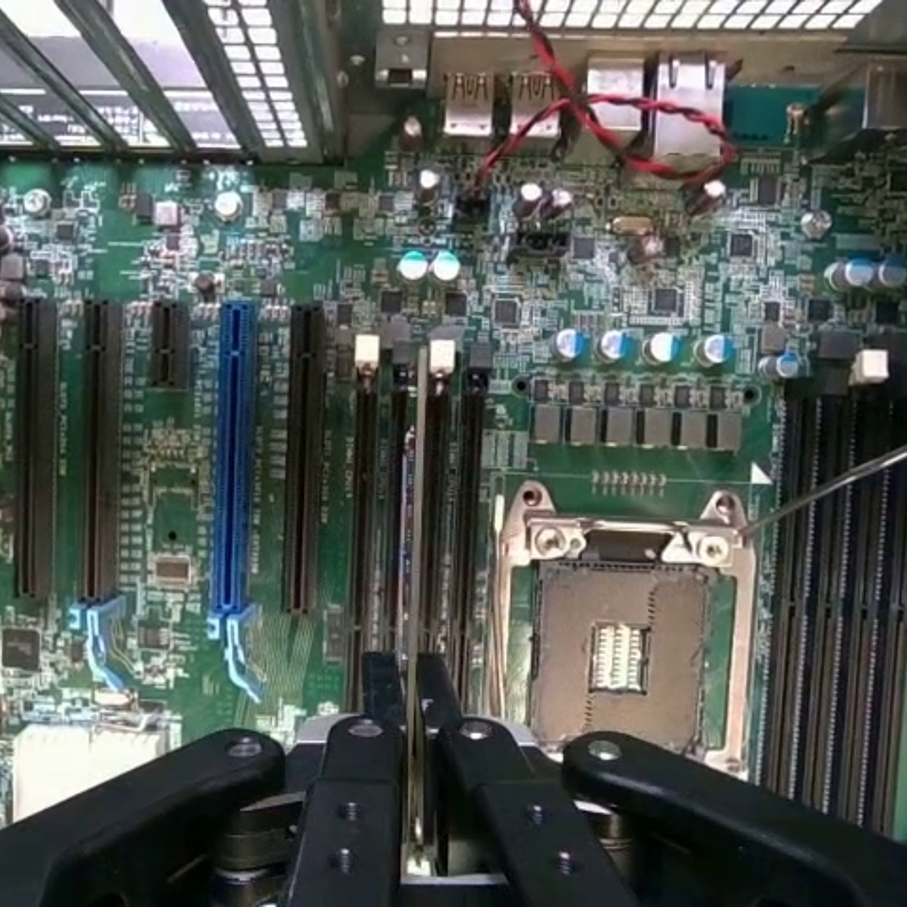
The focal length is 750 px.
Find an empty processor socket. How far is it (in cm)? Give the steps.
Pixel: (618, 641)
Edge pixels: (537, 653), (701, 664)
Size in pixels = √((701 − 537)² + (664 − 653)²) = 164 px
Real size ≈ 4.8 cm
Distance from the camera = focal length × real size / size in pixels = 750 × 4.8 / 164 = 22.0 cm
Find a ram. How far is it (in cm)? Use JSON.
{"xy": [409, 567], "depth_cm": 22.0}
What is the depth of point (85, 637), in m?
0.230
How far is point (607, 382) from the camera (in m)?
0.217
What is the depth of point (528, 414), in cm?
21.9
